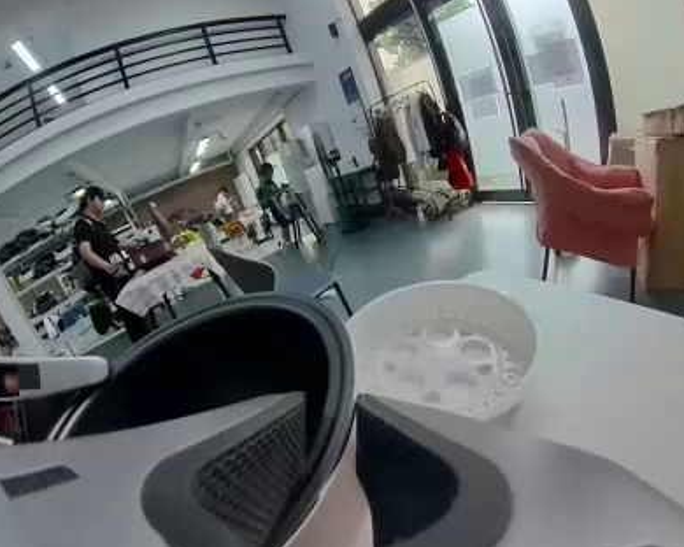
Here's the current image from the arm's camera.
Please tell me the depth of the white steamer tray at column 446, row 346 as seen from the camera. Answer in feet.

About 0.9 ft

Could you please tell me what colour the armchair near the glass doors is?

Pinkish red

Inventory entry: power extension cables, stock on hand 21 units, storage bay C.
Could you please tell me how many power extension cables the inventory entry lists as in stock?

The entry lists 21 units in stock.

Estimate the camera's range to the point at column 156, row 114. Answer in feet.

About 8.4 ft

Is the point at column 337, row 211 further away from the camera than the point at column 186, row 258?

Yes

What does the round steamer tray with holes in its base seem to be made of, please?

White plastic

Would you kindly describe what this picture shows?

A gripper is positioned over a dark round pot and a white perforated tray on a table, in a large room with an armchair, a clothes rack, people working in the background and a railed balcony above.

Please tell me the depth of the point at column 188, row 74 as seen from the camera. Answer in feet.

About 8.4 ft

